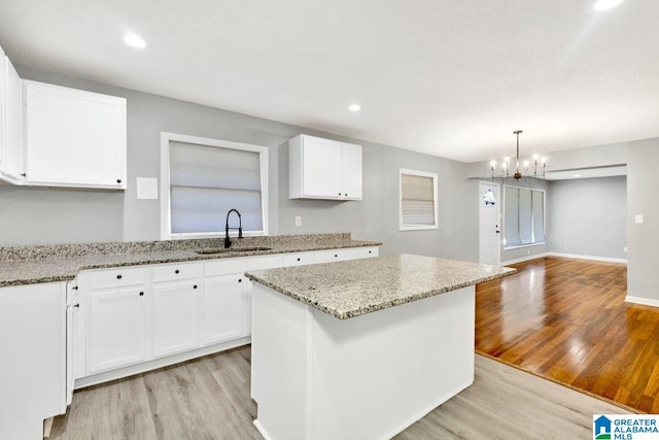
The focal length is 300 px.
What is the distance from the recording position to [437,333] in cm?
193

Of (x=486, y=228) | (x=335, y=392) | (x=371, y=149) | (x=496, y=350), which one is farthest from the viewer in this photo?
(x=486, y=228)

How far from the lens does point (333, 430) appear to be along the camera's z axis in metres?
1.43

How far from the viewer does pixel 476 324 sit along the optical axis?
136 inches

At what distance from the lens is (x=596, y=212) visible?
8125 millimetres

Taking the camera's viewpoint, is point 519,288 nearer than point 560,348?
No

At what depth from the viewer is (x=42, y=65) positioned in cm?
234

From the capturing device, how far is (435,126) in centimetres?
387

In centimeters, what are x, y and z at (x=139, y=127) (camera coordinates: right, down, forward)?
(-178, -87, 279)

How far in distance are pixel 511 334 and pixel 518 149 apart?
120 inches

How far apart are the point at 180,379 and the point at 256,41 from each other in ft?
8.37

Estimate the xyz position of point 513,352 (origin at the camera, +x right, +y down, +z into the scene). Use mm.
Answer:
(1677, 1212, 2725)

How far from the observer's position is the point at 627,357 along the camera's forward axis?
104 inches

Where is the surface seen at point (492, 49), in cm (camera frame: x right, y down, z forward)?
(115, -119, 210)

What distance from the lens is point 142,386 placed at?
7.25 feet

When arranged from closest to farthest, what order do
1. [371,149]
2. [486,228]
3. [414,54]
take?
1. [414,54]
2. [371,149]
3. [486,228]

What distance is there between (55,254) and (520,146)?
603 cm

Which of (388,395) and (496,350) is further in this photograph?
(496,350)

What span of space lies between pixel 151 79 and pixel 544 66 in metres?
3.21

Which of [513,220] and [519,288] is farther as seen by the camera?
[513,220]

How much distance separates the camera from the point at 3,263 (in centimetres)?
218

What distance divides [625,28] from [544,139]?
2829 mm

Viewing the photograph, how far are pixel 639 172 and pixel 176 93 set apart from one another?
6.09m
